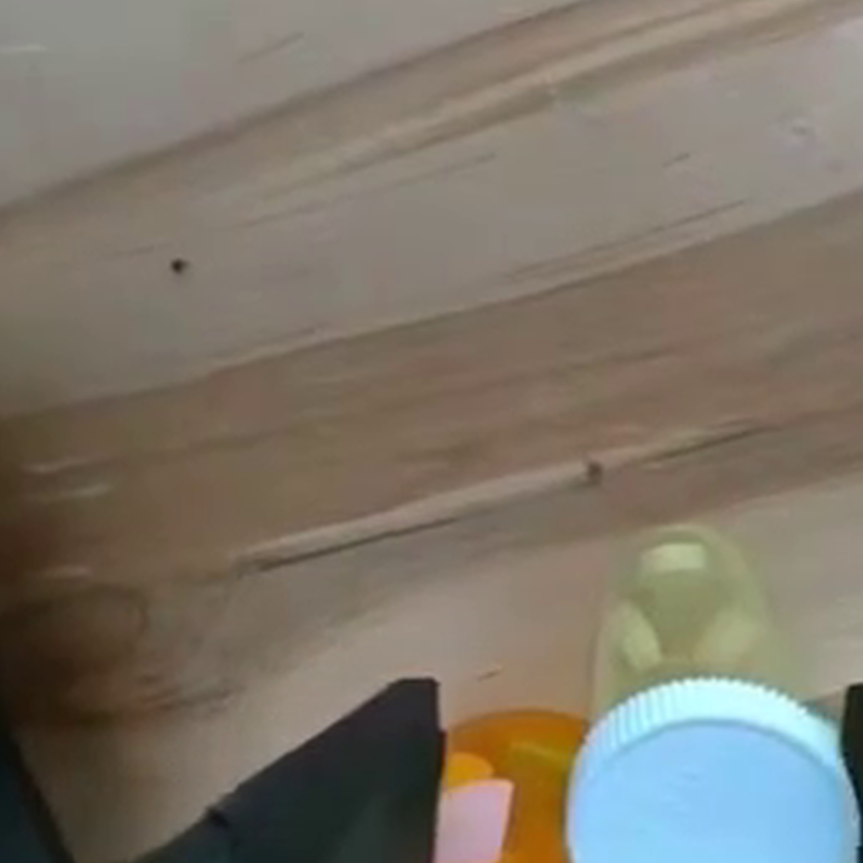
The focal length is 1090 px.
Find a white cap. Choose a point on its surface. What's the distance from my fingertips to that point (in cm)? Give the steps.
Where the fingertips would meet: pixel (662, 736), depth ≈ 11.0 cm
White cap: pixel (714, 817), depth ≈ 9.6 cm
Ahead = object depth - fingertip depth = 9.6 - 11.0 = -1.4 cm
Right of the fingertips ≈ 0.3 cm
Down from the fingertips ≈ 0.5 cm
Total distance = √(ahead² + right² + down²) = √((-1.4)² + 0.3² + 0.5²) = 1.5 cm
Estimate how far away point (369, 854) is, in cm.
7.6
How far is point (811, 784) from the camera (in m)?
0.095
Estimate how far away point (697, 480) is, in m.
0.151
